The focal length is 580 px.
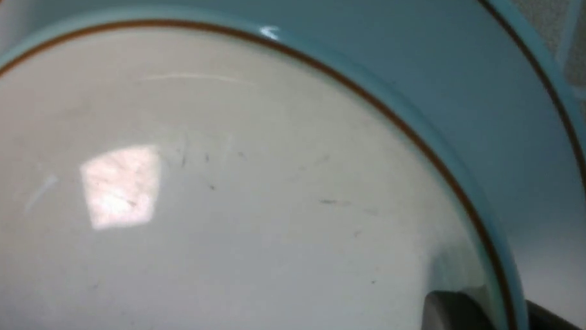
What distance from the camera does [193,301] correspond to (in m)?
0.14

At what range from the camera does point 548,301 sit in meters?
0.14

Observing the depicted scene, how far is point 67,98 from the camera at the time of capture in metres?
0.12

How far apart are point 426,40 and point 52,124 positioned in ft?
0.28

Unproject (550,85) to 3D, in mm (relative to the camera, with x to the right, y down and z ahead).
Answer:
(57, -18, 134)

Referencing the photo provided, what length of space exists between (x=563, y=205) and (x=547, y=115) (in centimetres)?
2.1

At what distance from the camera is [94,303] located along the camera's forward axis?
13.9cm

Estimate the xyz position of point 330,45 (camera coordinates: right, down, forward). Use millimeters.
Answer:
(8, -27, 134)

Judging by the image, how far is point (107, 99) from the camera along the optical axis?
12.4cm

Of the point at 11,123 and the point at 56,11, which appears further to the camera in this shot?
the point at 56,11

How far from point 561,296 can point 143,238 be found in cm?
9.7

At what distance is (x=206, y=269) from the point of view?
0.438 ft

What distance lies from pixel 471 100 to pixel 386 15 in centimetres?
2.7

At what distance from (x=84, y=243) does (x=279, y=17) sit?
7.1 centimetres

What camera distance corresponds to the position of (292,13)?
0.14 metres

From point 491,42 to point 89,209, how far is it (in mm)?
100

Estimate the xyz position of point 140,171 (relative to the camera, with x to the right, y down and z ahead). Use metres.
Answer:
(-0.035, 0.002, 0.131)

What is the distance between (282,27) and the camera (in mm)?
136

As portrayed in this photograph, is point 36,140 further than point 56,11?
No

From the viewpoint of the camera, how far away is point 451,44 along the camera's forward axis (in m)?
0.14
